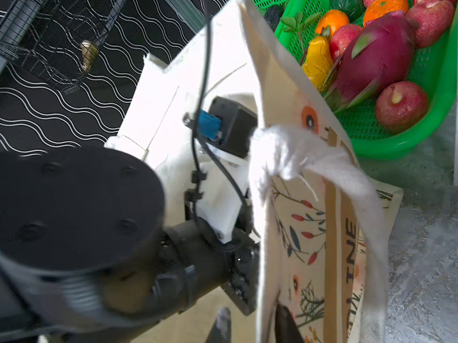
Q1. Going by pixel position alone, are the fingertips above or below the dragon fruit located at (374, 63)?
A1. In the photo, the fingertips are below the dragon fruit located at (374, 63).

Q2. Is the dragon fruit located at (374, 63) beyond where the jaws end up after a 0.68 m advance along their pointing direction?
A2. No

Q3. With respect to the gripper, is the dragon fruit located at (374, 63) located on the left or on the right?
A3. The answer is right.

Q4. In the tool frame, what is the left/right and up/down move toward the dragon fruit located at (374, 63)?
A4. It's 0.163 m right and 0.084 m up in the gripper's frame.

